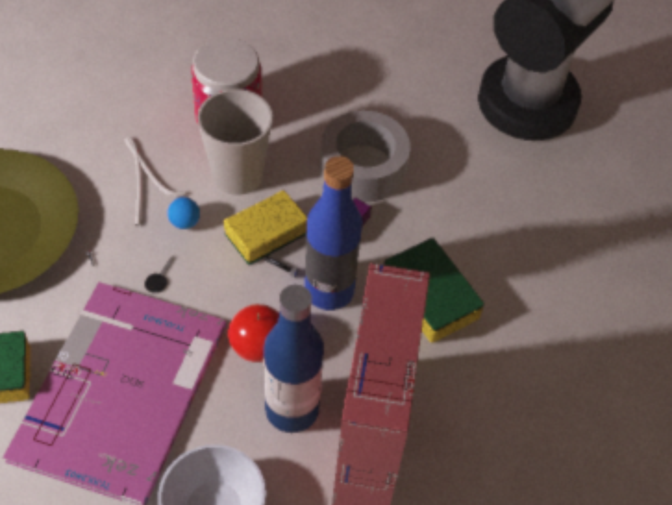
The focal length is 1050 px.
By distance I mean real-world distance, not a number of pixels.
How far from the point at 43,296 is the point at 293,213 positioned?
309 millimetres

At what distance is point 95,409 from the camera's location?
1144 mm

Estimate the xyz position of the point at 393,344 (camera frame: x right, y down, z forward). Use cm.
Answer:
(5.3, 8.5, 97.4)

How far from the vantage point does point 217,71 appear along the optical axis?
130.7cm

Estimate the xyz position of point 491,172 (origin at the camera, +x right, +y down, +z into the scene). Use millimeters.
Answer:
(204, -104, 1373)

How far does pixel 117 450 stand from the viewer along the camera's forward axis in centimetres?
111.9

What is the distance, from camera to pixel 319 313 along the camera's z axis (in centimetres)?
124.0

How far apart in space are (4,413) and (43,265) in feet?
0.59

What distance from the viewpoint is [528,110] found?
1.39 metres

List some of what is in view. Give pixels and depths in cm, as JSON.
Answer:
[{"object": "bottle", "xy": [293, 365], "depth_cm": 103.2}, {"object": "book", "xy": [117, 394], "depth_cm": 115.5}, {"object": "bowl", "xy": [211, 496], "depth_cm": 110.4}]

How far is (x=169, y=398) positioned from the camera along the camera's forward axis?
45.48 inches

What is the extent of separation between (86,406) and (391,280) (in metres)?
0.38

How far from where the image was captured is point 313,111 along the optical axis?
1.42 metres

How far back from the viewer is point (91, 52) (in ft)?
4.79
